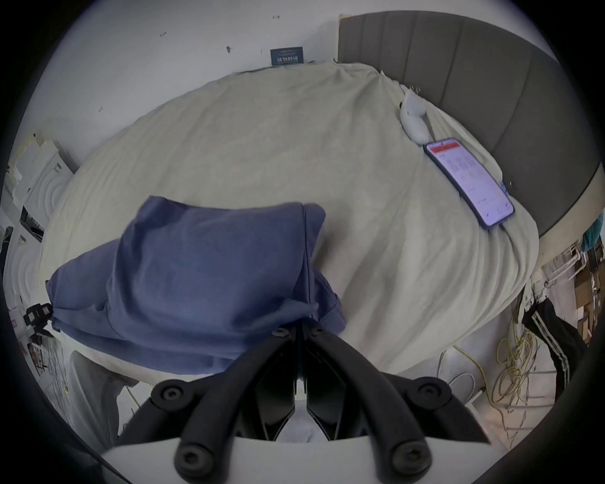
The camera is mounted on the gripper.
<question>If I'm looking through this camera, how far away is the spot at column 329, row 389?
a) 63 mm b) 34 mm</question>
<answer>a</answer>
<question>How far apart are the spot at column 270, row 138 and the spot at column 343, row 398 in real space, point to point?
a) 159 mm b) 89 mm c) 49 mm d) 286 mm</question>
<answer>d</answer>
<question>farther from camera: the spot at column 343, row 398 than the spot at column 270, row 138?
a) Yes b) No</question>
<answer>b</answer>
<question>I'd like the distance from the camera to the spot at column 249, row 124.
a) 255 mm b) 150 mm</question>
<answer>a</answer>
